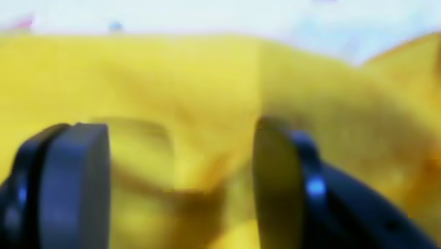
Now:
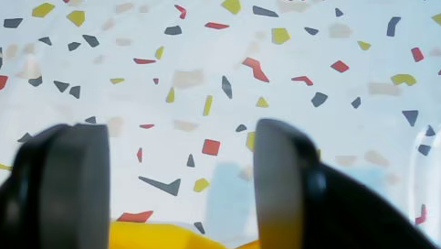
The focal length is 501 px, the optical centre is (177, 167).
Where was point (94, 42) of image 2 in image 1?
out of view
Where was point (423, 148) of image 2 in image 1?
out of view
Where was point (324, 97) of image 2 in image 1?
out of view
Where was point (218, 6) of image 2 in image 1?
out of view
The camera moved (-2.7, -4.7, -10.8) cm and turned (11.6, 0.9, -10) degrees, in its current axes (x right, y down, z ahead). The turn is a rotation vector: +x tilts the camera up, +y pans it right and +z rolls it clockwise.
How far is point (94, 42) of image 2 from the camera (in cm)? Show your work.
Match in image 1: out of view, so can't triangulate
Estimated depth ≈ 31.4 cm
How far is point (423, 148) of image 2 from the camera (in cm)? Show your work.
Match in image 1: out of view, so can't triangulate
Estimated depth ≈ 27.1 cm
